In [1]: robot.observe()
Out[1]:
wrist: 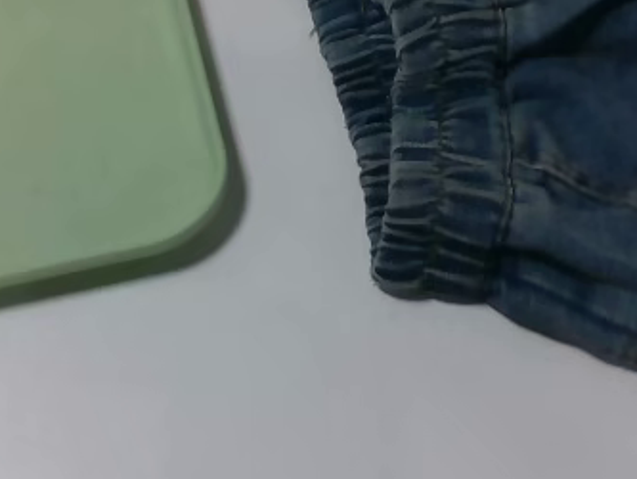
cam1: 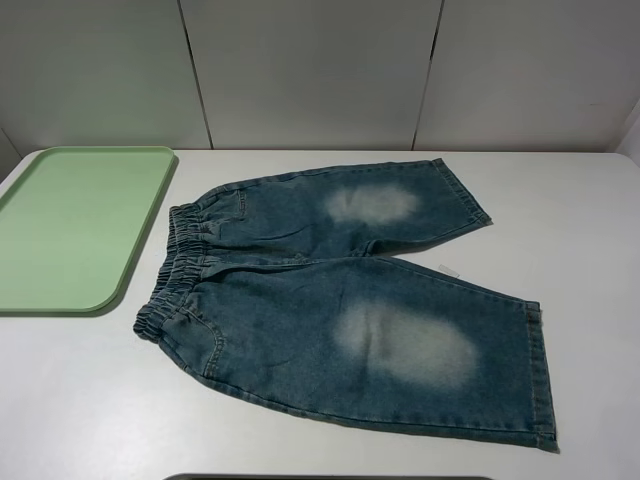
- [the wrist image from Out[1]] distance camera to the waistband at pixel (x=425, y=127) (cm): 42
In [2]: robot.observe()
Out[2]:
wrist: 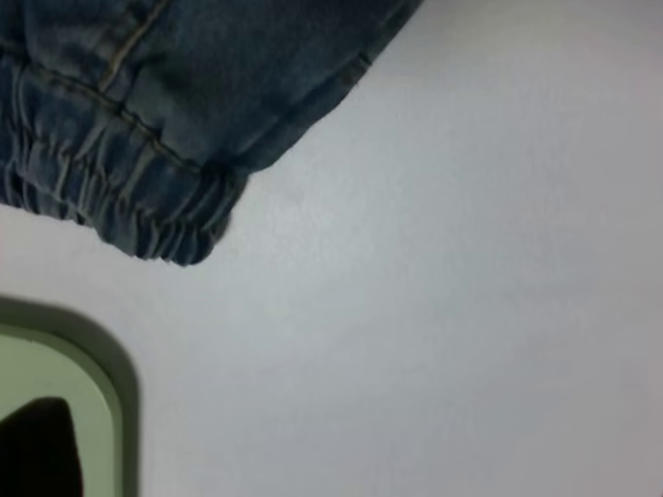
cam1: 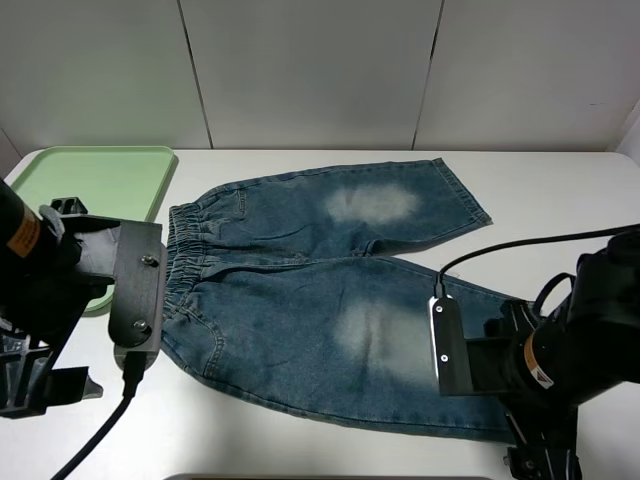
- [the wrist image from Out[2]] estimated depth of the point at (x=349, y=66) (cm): 22
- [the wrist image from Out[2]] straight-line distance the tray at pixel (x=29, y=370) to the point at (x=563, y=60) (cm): 22
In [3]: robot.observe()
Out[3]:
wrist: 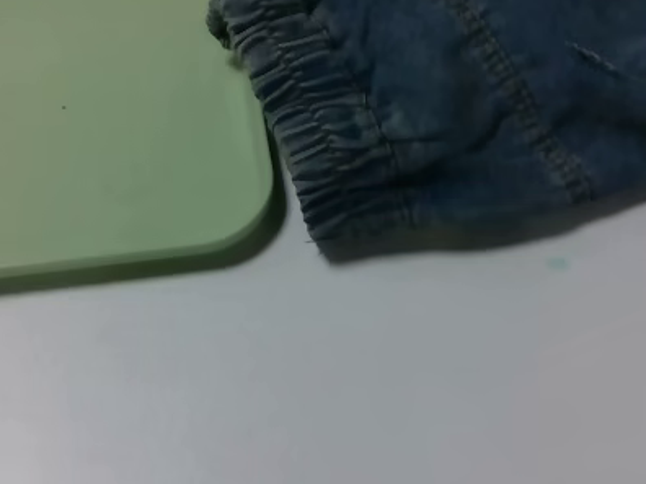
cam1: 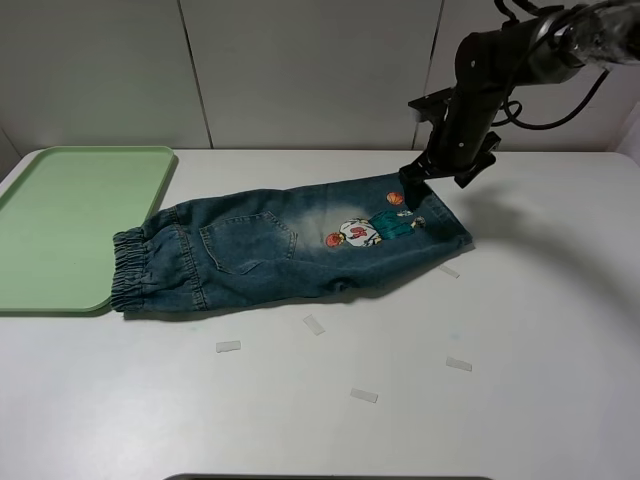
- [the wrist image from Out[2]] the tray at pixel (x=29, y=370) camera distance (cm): 29
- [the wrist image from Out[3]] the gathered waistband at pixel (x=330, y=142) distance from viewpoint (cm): 40
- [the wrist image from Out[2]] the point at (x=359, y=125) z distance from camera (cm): 24
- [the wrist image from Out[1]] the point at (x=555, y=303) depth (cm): 38
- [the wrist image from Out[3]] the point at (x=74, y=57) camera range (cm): 45
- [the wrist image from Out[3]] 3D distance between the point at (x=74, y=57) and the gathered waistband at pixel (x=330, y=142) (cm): 13
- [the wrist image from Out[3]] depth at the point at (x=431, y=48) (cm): 42
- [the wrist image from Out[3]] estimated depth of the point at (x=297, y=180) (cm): 40
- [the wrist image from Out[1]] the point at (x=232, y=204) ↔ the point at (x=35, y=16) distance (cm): 11
